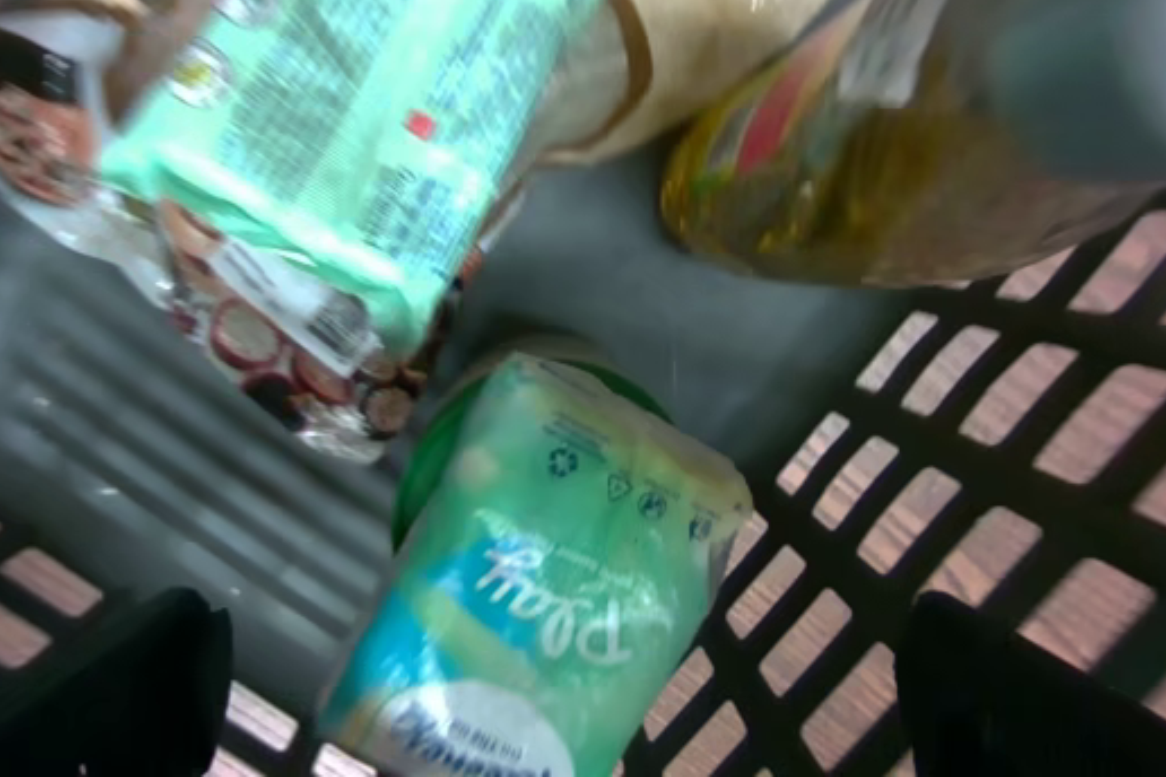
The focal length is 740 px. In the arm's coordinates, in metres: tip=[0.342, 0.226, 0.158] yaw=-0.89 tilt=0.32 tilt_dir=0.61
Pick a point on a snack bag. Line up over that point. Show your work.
Snack bag: at (523, 644)
Going straight down, the gripper lands at: (529, 561)
Offset right in the picture ≈ 0.000 m
Offset up in the picture ≈ -0.014 m
Picture right, in the arm's axes = (cos(yaw), sin(yaw)) = (cos(-0.89), sin(-0.89)) = (0.629, -0.777)
Picture up, in the arm's axes = (-sin(yaw), cos(yaw)) = (0.777, 0.629)
Move = offset right * picture right + offset up * picture up = 0.000 * (0.629, -0.777) + (-0.014) * (0.777, 0.629) = (-0.011, -0.009) m
Goal = tip + move = (0.342, 0.226) + (-0.011, -0.009) = (0.331, 0.217) m
Length of the move = sqrt((-0.011)^2 + (-0.009)^2) = 0.014 m
Lined up before the move (within 0.02 m)? 0.014 < 0.02, so yes
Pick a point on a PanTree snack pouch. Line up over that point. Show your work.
PanTree snack pouch: at (326, 129)
Going straight down, the gripper lands at: (529, 561)
Offset right in the picture ≈ -0.044 m
Offset up in the picture ≈ 0.076 m
Picture right, in the arm's axes = (cos(yaw), sin(yaw)) = (cos(-0.89), sin(-0.89)) = (0.629, -0.777)
Picture up, in the arm's axes = (-sin(yaw), cos(yaw)) = (0.777, 0.629)
Move = offset right * picture right + offset up * picture up = -0.044 * (0.629, -0.777) + 0.076 * (0.777, 0.629) = (0.031, 0.082) m
Goal = tip + move = (0.342, 0.226) + (0.031, 0.082) = (0.373, 0.308) m
Length of the move = sqrt(0.031^2 + 0.082^2) = 0.088 m
Lined up before the move (within 0.02 m)? 0.088 >= 0.02, so no
